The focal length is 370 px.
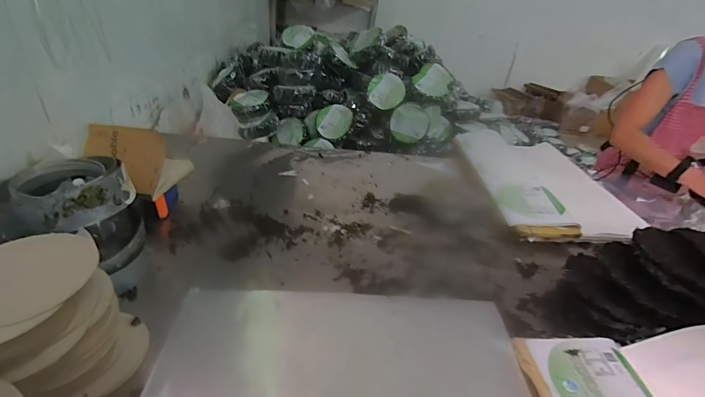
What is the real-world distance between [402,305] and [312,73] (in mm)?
1132

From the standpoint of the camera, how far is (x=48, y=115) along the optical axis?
29.68 inches

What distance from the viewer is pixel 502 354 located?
1.920 ft

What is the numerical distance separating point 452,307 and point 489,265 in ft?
0.526

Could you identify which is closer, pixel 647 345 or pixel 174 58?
pixel 647 345

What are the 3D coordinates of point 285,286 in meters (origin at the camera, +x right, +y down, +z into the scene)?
(-0.123, 0.161, 0.672)

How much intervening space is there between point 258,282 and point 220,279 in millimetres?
71

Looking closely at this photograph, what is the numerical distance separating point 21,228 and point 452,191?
87.9 cm

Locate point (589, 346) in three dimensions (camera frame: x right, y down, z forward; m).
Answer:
(0.374, 0.234, 0.581)

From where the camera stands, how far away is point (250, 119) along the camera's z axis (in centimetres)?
147.3

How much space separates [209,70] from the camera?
1611 millimetres

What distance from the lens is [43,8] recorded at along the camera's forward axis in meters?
0.701

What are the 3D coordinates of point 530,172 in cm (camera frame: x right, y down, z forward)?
(51.1, -7.5, 105.6)

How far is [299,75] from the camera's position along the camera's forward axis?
1494 millimetres

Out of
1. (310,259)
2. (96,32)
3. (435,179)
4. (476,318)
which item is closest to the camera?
(476,318)

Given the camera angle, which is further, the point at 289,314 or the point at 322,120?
the point at 322,120

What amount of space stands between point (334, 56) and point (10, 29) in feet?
3.556

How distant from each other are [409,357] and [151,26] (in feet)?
3.830

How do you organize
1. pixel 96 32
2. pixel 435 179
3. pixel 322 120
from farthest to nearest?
1. pixel 322 120
2. pixel 435 179
3. pixel 96 32

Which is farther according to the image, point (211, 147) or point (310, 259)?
point (211, 147)

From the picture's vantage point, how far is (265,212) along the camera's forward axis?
85.5 centimetres

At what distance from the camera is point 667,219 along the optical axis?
41.79 inches

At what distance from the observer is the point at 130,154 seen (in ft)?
2.505
